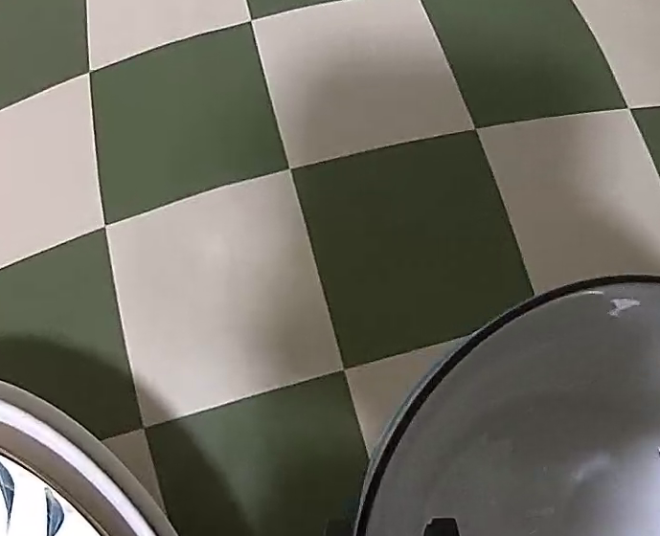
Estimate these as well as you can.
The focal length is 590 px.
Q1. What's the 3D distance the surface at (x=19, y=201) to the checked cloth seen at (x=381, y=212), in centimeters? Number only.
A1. 16.7

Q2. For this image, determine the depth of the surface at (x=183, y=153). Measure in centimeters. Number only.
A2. 25.2

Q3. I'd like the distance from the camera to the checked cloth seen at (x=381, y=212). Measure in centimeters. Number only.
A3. 24.5

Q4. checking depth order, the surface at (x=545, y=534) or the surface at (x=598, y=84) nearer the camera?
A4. surface at (x=545, y=534)

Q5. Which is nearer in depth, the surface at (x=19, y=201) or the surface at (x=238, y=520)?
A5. surface at (x=238, y=520)

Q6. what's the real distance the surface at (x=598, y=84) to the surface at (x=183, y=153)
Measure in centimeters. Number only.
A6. 19.9

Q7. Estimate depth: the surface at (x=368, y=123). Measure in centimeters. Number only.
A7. 25.7

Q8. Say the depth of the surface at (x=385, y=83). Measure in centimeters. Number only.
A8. 26.3

